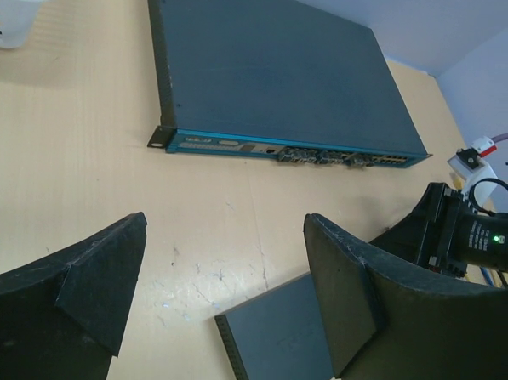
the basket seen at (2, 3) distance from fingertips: 26.3 centimeters
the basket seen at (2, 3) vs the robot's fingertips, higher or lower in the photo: higher
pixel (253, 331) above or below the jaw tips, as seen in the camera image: below
